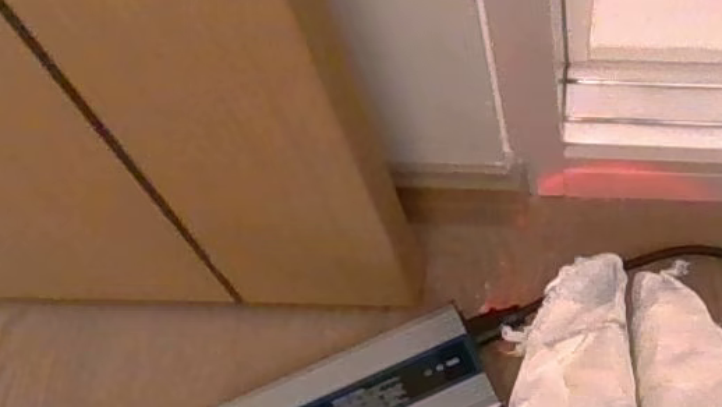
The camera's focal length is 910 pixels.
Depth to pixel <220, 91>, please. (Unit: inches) 22.5 in
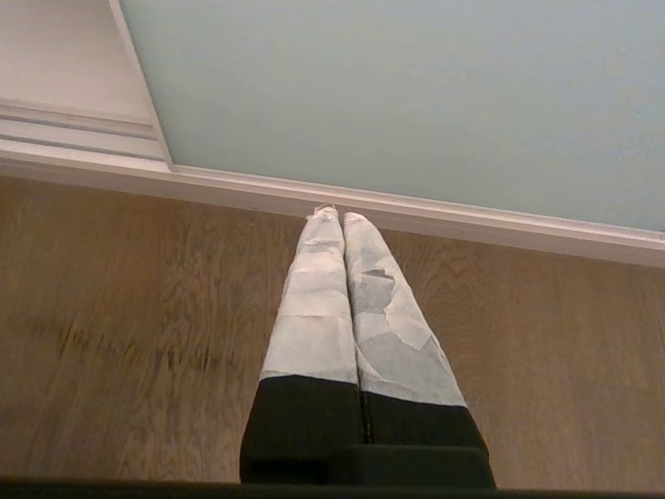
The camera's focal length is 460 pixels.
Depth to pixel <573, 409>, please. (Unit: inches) 28.4 in
